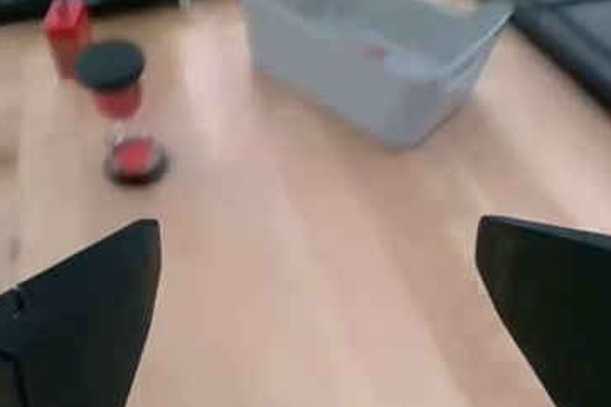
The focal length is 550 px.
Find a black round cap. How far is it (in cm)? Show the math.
Pixel: (110, 59)
Endpoints: (76, 66), (143, 66)
Span in the image = 143 - 76 = 67 px
True span ≈ 4.3 cm
Distance = focal length · true span / span in the image = 550 · 4.3 / 67 = 35.3 cm
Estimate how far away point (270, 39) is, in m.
0.46
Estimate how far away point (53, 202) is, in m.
0.40
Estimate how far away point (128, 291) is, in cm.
9.0
